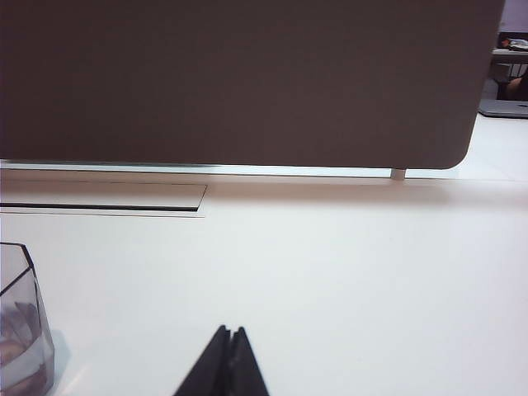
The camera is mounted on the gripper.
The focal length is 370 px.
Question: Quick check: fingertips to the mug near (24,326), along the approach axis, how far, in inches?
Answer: Roughly 4 inches

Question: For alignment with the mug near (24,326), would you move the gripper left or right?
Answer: Left

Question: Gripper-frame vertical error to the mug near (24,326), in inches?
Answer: 4 inches down

